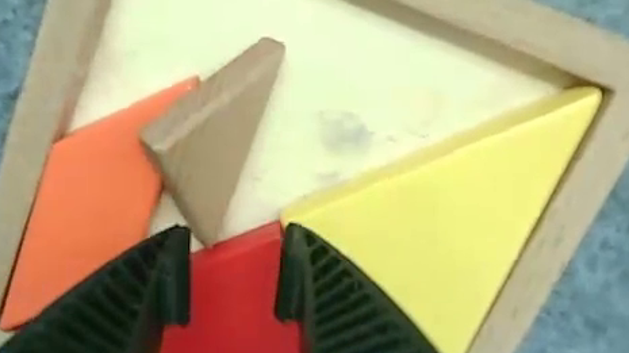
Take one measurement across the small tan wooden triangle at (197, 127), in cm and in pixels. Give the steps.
Physical span ≈ 2.0 cm
Edge pixels: (162, 115), (251, 146)
Span in pixels = √((251 − 162)² + (146 − 115)²) = 94 px
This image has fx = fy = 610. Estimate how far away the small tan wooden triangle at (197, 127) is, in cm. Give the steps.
Distance from the camera = focal length × physical span ÷ span in pixels = 610 × 2.0 ÷ 94 = 13.0 cm
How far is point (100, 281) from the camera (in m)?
0.10
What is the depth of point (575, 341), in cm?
14.1
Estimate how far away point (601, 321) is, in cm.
13.9
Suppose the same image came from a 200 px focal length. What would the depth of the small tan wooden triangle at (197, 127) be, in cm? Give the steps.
Distance from the camera = focal length × physical span ÷ span in pixels = 200 × 2.0 ÷ 94 = 4.3 cm
